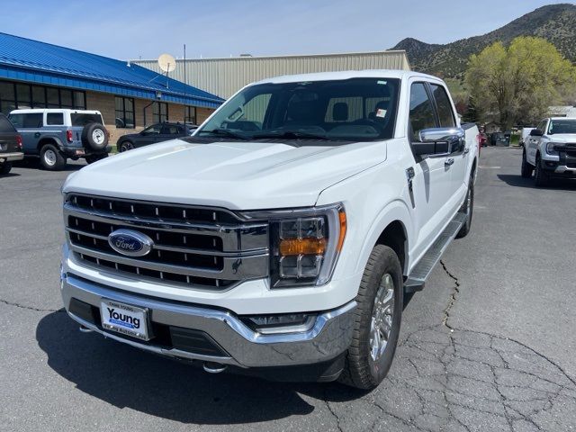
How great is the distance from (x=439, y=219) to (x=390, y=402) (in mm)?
2154

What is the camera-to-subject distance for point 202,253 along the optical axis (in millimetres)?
2295

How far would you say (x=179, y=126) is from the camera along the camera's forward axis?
19.3m

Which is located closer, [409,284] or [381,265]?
[381,265]

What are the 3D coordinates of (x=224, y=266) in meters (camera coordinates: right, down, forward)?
(-0.31, 0.25, 2.26)

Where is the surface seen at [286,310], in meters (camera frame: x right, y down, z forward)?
(-0.01, 0.45, 2.23)

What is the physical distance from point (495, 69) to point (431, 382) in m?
61.6

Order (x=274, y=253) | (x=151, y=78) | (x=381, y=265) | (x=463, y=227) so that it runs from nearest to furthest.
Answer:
(x=274, y=253), (x=381, y=265), (x=463, y=227), (x=151, y=78)

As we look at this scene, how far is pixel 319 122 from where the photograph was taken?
150 inches

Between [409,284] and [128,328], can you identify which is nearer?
[128,328]

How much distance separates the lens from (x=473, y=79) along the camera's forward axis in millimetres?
58156

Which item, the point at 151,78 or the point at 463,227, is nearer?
the point at 463,227

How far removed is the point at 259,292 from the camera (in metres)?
2.23

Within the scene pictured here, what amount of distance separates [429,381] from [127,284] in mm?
1965

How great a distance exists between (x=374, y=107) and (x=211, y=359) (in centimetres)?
236

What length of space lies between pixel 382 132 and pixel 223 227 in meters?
1.73

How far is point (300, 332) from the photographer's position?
225cm

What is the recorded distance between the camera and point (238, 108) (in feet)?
14.4

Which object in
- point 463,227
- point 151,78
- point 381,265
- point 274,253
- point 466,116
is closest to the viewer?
point 274,253

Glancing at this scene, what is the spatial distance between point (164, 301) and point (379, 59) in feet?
117

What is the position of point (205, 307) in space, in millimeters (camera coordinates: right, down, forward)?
(-404, 448, 2295)

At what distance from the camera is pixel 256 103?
437 cm

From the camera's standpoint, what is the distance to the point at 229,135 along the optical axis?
3.90 metres
